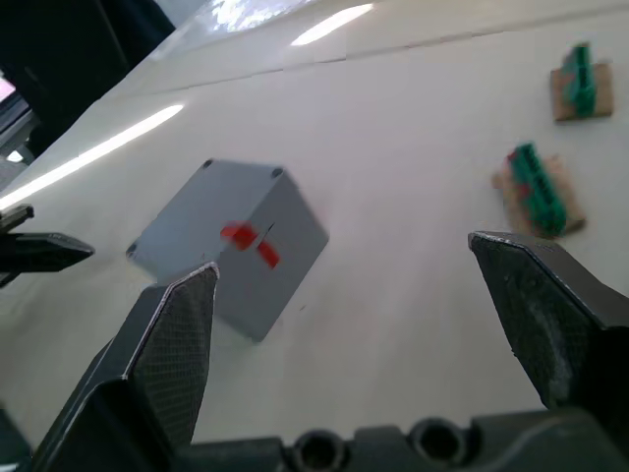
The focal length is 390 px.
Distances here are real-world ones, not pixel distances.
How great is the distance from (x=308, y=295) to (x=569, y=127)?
0.166 meters

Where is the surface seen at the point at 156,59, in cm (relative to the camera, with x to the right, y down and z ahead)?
(-31.3, -34.5, 73.4)

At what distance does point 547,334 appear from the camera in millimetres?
70

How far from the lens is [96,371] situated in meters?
0.060

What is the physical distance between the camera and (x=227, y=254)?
16.1cm

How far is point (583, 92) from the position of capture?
181 millimetres

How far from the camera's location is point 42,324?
10.94 inches

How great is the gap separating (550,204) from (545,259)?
97mm

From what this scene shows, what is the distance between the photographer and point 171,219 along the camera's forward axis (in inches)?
7.39

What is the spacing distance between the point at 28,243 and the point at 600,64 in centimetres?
39.0

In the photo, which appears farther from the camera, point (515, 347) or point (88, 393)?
point (515, 347)

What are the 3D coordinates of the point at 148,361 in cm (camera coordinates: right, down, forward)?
(-2.8, 2.1, 6.4)

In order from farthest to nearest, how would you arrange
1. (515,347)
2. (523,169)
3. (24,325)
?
(24,325)
(523,169)
(515,347)

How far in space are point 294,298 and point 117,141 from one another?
0.436 meters

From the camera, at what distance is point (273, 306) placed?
7.60 inches

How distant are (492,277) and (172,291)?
0.075 meters

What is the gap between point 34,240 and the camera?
0.936ft

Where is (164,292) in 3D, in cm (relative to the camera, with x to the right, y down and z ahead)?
(-3.0, 1.1, 7.5)

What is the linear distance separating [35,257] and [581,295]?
34.3cm

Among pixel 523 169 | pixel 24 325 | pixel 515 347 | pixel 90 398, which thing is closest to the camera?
pixel 90 398

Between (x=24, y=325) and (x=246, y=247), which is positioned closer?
(x=246, y=247)

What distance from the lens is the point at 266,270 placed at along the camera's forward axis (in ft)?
0.603

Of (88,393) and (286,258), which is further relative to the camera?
(286,258)
